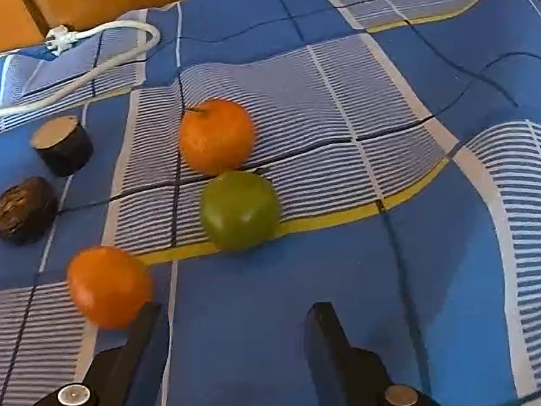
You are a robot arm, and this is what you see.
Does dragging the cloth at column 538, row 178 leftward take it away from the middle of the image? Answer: no
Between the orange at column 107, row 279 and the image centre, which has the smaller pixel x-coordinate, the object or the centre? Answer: the object
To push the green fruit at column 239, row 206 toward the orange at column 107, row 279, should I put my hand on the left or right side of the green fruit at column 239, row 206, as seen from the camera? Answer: right
